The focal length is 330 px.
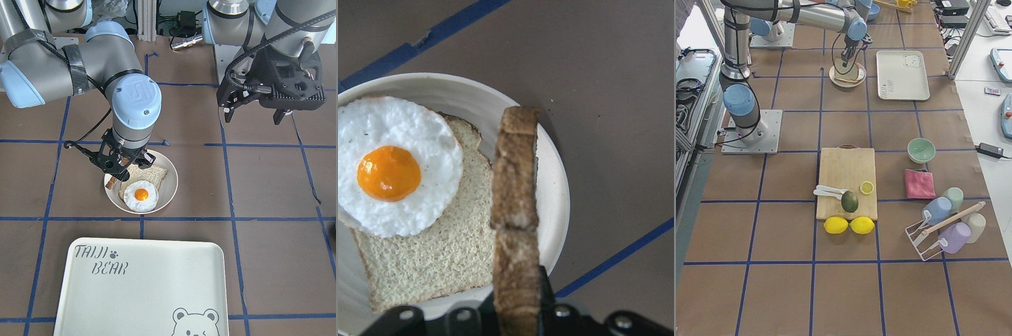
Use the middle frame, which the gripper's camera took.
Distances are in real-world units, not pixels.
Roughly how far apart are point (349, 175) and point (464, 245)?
0.299ft

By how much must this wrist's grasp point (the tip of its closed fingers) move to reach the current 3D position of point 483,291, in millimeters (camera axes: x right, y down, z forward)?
(-25, 38, 93)

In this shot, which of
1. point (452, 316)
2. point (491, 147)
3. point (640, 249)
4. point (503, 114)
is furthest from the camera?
point (640, 249)

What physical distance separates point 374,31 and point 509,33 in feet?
0.281

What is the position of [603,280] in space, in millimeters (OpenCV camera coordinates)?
(89, 104, 301)

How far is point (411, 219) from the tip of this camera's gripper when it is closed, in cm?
8.7

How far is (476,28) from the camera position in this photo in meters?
0.212

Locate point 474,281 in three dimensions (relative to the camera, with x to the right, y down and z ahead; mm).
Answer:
(-24, 85, 242)

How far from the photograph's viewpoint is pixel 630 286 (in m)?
0.311

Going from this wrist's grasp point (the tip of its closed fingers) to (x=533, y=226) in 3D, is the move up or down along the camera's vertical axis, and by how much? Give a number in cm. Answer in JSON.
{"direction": "up", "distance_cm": 3.9}

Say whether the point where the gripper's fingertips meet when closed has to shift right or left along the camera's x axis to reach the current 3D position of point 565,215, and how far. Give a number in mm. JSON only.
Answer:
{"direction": "right", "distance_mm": 36}

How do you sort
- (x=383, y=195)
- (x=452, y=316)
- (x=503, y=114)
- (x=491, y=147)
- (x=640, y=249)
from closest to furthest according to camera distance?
(x=452, y=316) < (x=503, y=114) < (x=383, y=195) < (x=491, y=147) < (x=640, y=249)

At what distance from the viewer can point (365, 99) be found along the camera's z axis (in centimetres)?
18.6

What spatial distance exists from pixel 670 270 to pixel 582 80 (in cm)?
20.8

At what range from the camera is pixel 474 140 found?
0.215 meters

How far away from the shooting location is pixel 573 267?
11.31 inches

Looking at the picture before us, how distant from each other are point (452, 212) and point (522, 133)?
0.117 m

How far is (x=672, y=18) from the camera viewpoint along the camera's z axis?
24.3cm

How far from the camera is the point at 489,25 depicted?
8.40 inches

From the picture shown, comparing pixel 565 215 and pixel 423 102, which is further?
pixel 565 215

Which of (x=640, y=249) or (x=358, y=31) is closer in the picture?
(x=358, y=31)

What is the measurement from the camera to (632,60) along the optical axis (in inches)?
9.65

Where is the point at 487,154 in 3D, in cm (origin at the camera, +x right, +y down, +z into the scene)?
(-1.2, -0.9, 22.4)

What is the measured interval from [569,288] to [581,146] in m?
0.130

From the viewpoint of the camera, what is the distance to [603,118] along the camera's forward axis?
25.3 cm

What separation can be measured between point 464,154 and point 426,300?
11.8cm

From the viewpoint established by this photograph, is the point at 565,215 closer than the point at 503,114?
No
